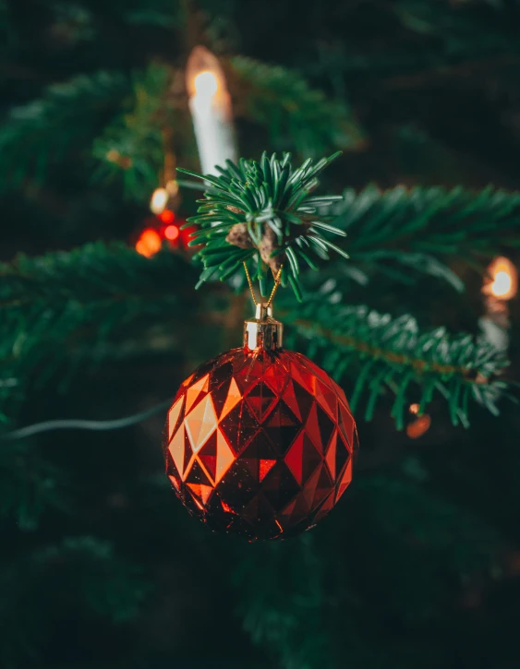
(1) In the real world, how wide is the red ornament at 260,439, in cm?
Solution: Probably around 5.8 cm.
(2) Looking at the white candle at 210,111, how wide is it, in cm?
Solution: Just about 1.8 cm.
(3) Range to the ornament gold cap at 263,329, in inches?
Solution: Its depth is about 8.8 in.
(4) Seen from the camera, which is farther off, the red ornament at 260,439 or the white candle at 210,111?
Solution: The white candle is the more distant one.
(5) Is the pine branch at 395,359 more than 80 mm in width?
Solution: No.
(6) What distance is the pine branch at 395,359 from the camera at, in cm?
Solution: 24.3 cm or so.
